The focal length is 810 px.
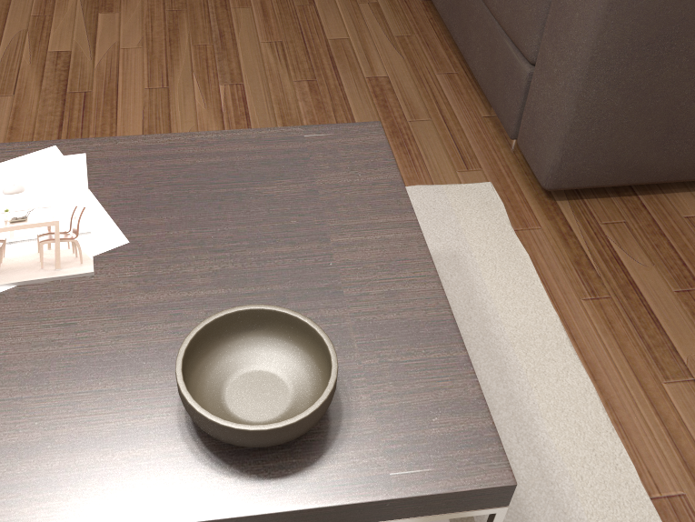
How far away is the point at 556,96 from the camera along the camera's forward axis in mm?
2214

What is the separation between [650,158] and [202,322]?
1.65m

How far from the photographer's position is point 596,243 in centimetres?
230

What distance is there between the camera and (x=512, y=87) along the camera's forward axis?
2496mm

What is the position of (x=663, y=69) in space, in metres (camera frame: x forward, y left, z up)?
(2.13, -0.81, 0.49)

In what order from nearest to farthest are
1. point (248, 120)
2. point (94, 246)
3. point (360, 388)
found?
point (360, 388)
point (94, 246)
point (248, 120)

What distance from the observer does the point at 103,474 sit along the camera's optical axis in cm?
103

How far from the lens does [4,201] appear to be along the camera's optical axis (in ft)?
4.60

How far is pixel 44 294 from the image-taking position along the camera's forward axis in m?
1.25

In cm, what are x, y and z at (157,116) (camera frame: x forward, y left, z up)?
(262, 62, 47)

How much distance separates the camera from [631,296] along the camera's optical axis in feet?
7.05

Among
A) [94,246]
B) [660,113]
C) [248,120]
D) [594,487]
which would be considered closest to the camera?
[94,246]

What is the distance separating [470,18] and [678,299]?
122 cm

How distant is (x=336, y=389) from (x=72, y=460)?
0.37 metres

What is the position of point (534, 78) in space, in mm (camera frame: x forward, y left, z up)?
(2344, -532, 519)

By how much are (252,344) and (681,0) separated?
1.46m

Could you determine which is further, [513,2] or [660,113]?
[513,2]

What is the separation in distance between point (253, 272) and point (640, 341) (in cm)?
115

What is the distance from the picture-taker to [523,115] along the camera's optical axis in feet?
8.00

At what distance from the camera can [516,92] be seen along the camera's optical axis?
2470 mm

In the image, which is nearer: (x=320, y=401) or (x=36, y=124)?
(x=320, y=401)

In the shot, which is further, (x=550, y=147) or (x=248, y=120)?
(x=248, y=120)

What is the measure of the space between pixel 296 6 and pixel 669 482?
2298mm
